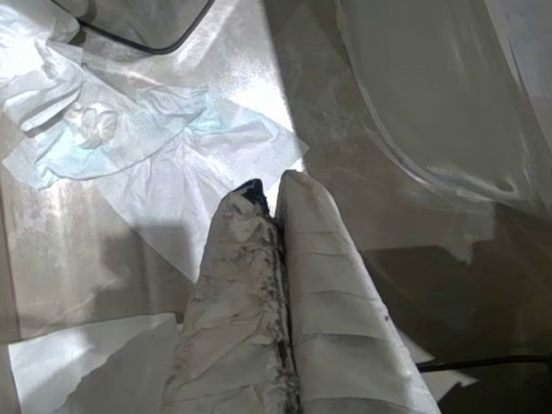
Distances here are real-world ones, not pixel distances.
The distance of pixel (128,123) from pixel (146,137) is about 22 millimetres.
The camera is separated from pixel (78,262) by 600 millimetres.
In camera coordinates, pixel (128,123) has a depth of 602 millimetres.
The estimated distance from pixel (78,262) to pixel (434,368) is 354 millimetres.
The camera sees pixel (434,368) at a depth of 617 millimetres.
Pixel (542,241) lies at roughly 637 millimetres from the camera.
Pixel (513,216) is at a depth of 637 millimetres.
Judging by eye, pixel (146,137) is 606 millimetres from the camera.
